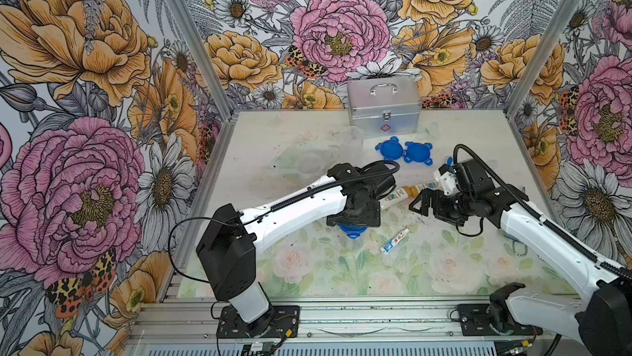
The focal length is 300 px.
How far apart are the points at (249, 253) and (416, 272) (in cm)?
56.5
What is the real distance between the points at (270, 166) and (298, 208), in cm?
60.7
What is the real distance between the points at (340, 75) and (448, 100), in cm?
46.3
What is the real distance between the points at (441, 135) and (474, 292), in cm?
55.6
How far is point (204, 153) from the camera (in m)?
1.100
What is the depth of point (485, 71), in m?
1.134
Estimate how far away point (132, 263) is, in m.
0.744
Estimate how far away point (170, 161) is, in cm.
89.9
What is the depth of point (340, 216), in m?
0.715
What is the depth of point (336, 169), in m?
0.579
